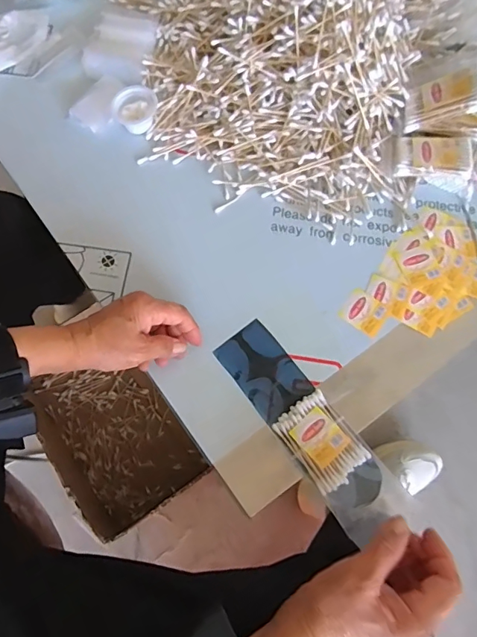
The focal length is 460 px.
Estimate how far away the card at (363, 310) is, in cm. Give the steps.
Opposite edges: (347, 300), (383, 326)
Real span: about 4.6 cm
Apparent span = sqrt((383 - 347)^2 + (326 - 300)^2) = 44 px
Distance from the camera = focal length * real span / apparent span = 460 * 4.6 / 44 = 48.1 cm
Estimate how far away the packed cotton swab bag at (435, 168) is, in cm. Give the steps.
Opposite edges: (396, 168), (474, 168)
Real span: about 8.7 cm
Apparent span = 474 - 396 = 78 px
Distance from the camera = focal length * real span / apparent span = 460 * 8.7 / 78 = 51.3 cm
